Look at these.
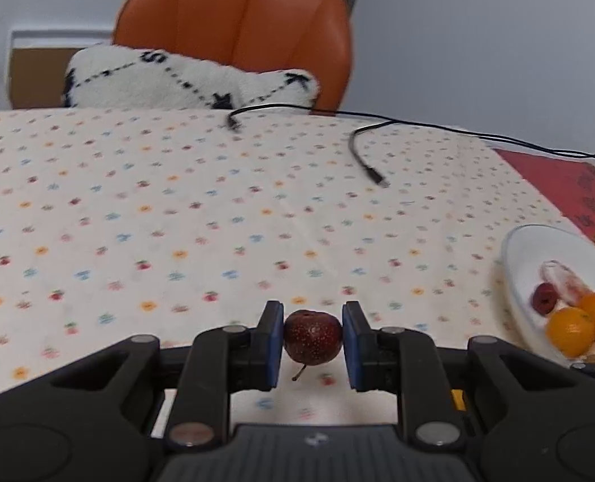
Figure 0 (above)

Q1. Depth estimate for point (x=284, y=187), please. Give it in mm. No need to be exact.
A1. 349 mm.

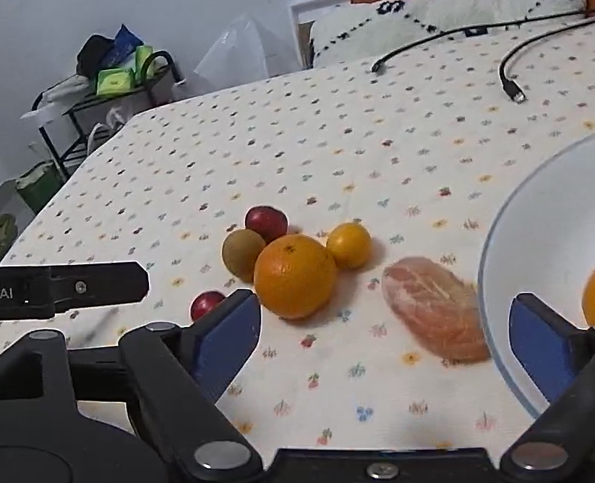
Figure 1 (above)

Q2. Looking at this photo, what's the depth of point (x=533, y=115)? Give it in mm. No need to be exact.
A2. 341 mm.

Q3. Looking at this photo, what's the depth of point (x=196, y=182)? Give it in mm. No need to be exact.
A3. 432 mm.

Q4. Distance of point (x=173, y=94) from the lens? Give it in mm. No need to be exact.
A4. 1733 mm.

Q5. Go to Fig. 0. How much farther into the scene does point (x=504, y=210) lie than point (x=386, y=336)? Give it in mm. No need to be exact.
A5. 328 mm.

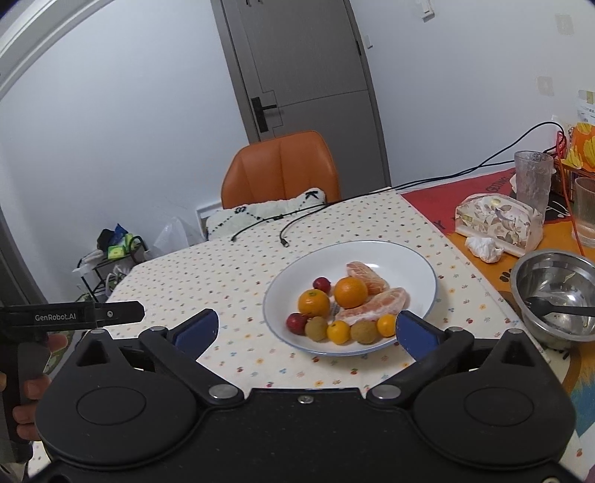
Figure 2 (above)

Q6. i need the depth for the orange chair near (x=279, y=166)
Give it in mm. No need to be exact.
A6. 1043 mm.

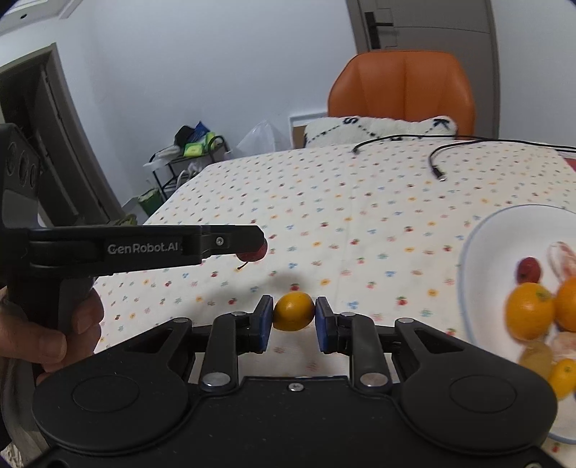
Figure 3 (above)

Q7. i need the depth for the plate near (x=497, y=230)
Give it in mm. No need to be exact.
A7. 173 mm.

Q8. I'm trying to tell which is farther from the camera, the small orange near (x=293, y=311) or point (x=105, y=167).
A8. Point (x=105, y=167).

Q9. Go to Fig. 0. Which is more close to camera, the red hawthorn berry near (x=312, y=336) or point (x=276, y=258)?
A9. The red hawthorn berry near (x=312, y=336).

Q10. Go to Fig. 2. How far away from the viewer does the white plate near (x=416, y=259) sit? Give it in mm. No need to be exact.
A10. 333 mm.

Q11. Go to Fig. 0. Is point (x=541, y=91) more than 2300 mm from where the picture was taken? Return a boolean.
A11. False

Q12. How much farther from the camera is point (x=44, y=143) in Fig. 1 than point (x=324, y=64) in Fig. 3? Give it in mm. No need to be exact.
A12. 764 mm.

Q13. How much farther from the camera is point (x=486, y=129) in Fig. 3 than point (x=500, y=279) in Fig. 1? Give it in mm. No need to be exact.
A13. 1096 mm.

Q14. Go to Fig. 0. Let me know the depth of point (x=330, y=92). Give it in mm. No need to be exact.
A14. 767 mm.

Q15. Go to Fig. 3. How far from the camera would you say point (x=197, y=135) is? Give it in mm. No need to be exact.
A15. 1717 mm.

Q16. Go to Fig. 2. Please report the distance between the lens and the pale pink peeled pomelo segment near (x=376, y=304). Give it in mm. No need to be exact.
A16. 296 mm.

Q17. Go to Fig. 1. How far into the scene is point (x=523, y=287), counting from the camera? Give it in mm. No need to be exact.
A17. 204 mm.

